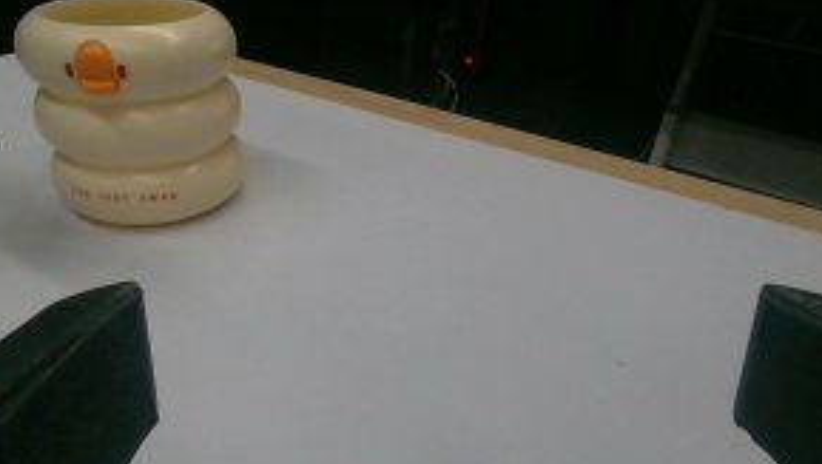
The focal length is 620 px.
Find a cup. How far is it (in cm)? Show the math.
Pixel: (132, 106)
Opposite edges: (35, 118), (239, 100)
Size in the image = sqrt((239 - 35)^2 + (118 - 100)^2) = 205 px
Actual size ≈ 9.7 cm
Depth = focal length * actual size / size in the image = 620 * 9.7 / 205 = 29.3 cm
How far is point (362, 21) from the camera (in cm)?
153.4
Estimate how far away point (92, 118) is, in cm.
28.3
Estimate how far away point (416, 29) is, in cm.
172.3
